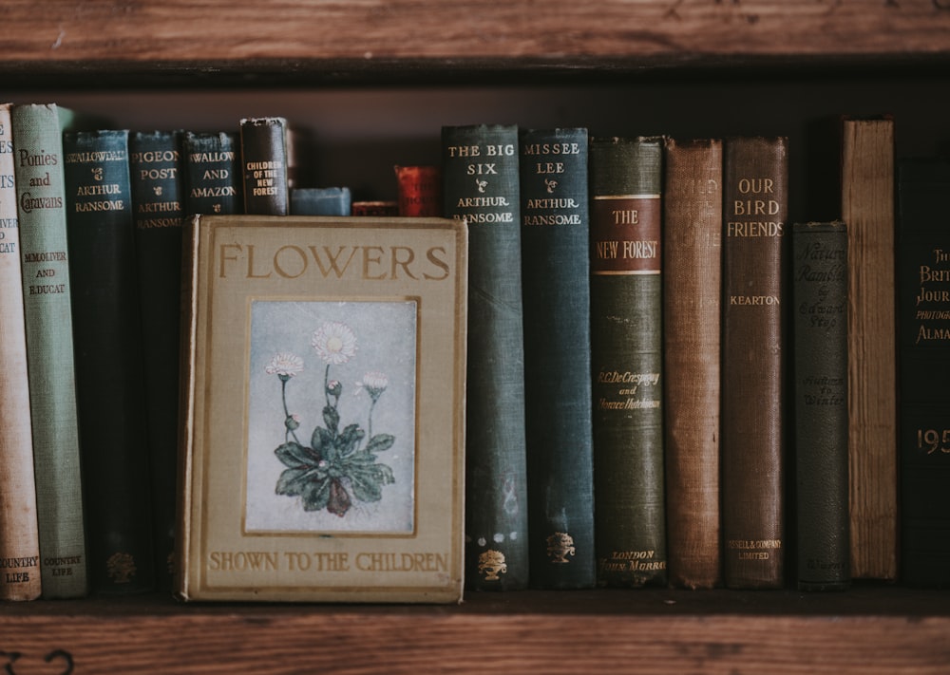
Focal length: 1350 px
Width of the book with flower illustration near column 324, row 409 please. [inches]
about 4.7 inches
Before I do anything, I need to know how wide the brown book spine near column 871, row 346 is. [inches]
about 0.8 inches
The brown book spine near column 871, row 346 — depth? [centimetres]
about 59.0 centimetres
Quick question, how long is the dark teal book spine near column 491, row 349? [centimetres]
about 20.1 centimetres
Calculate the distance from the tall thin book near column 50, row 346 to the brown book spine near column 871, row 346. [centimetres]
about 35.7 centimetres
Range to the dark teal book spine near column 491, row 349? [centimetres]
about 58.3 centimetres
